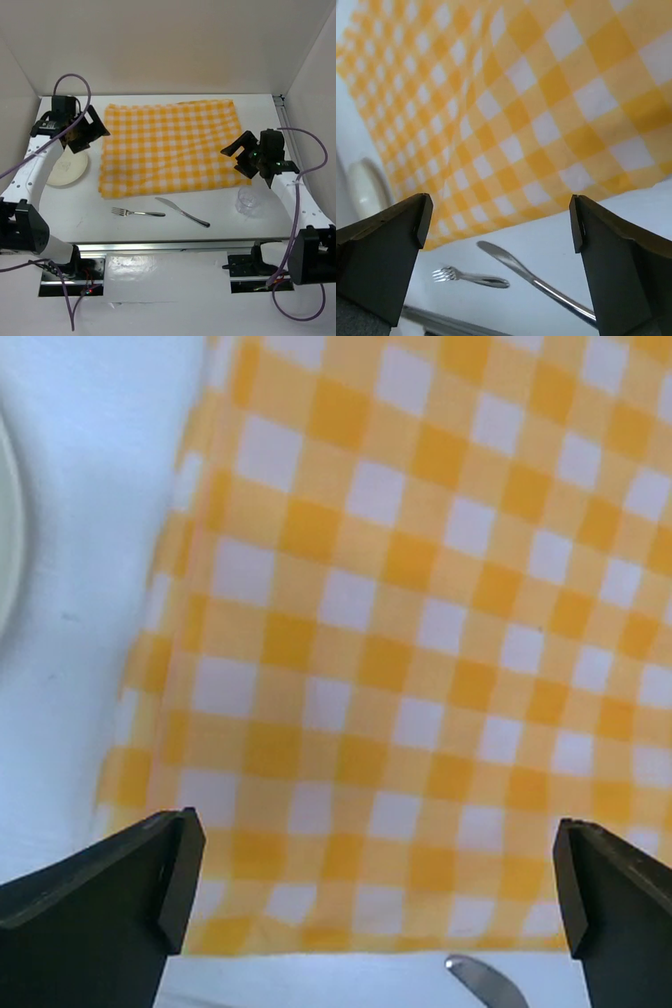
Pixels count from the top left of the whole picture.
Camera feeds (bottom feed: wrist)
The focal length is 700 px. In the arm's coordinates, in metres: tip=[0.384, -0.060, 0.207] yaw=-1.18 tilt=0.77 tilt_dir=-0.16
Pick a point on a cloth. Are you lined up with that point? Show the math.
Cloth: pixel (544, 624)
Spot straight below the gripper: (201, 697)
Error right in the image ≈ 0.183 m
Error up in the image ≈ 0.027 m
Image right, in the arm's axes = (cos(yaw), sin(yaw)) = (cos(-1.18), sin(-1.18)) = (0.381, -0.925)
Image up, in the arm's axes = (-sin(yaw), cos(yaw)) = (0.925, 0.381)
Move = error right * image right + error up * image up = 0.183 * (0.381, -0.925) + 0.027 * (0.925, 0.381) = (0.095, -0.159) m
Target = tip + move = (0.384, -0.060) + (0.095, -0.159) = (0.479, -0.219) m
Length of the move = sqrt(0.095^2 + (-0.159)^2) = 0.185 m
Lined up (within 0.02 m)? 0.185 >= 0.02, so no
